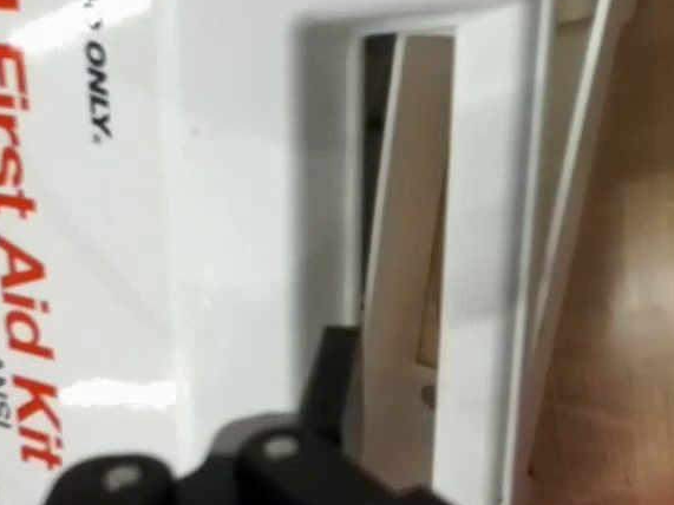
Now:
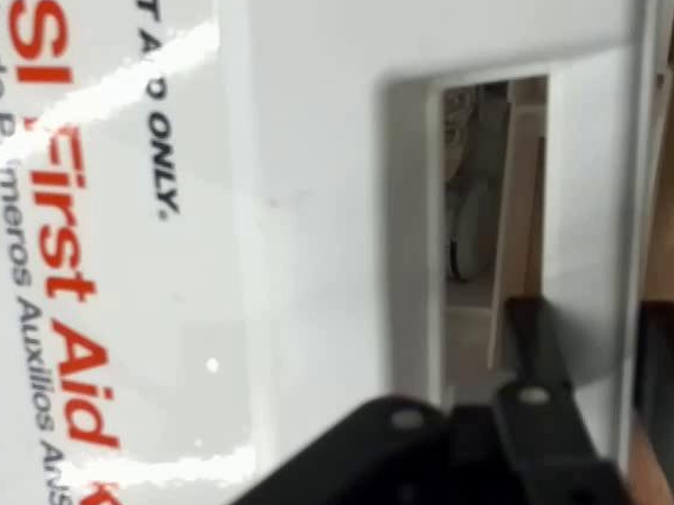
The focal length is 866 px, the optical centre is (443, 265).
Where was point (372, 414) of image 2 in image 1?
on the gripper
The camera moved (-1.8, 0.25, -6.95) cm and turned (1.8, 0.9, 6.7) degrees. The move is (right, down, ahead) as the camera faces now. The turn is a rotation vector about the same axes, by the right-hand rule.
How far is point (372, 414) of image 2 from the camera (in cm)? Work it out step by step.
In image 1: it moves with the camera, so can't triangulate
Depth ≈ 11.9 cm
